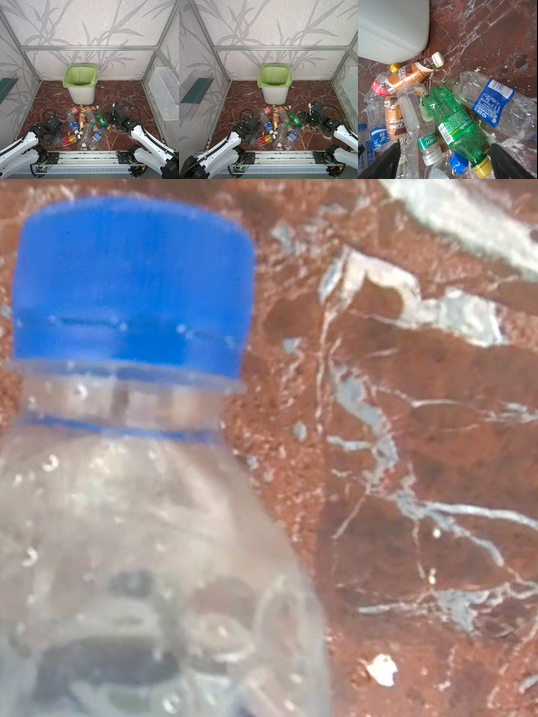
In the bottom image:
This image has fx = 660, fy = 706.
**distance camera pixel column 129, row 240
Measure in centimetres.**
about 8.2cm

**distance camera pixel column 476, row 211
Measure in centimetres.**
about 14.2cm

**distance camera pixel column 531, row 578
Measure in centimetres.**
about 15.1cm

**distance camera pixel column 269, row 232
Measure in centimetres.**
about 12.8cm

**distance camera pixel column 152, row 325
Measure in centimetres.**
about 8.3cm

